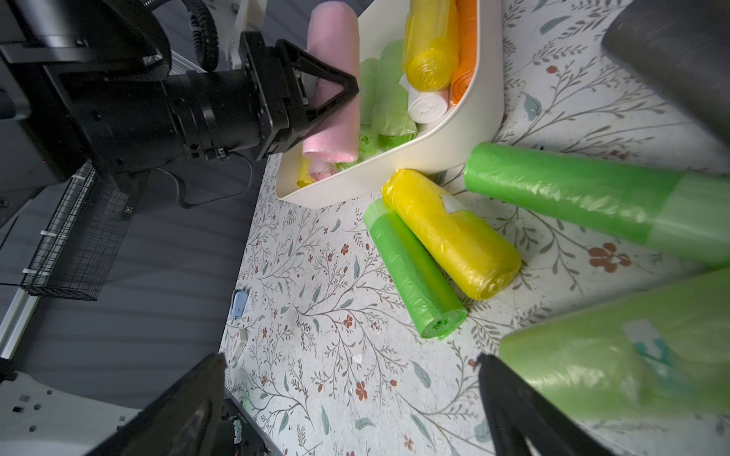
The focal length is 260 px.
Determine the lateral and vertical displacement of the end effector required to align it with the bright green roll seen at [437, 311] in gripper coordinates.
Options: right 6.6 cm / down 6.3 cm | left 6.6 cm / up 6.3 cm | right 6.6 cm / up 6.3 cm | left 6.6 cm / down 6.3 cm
right 6.6 cm / down 6.3 cm
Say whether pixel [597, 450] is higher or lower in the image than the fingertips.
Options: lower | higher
lower
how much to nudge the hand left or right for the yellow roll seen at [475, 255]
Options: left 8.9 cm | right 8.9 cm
right 8.9 cm
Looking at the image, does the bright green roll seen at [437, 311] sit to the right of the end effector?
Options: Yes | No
Yes
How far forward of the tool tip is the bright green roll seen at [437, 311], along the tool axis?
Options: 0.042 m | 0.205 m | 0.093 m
0.093 m
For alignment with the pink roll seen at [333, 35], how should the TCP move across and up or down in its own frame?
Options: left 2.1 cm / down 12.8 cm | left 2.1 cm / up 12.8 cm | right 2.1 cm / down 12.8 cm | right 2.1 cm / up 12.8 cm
left 2.1 cm / up 12.8 cm
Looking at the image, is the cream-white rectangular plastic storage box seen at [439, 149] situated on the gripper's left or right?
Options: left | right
right
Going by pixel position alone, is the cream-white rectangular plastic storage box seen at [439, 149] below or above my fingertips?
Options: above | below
above
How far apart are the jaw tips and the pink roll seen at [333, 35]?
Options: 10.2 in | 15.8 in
10.2 in
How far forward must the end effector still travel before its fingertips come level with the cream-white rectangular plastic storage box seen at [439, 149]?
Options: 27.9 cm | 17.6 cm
17.6 cm
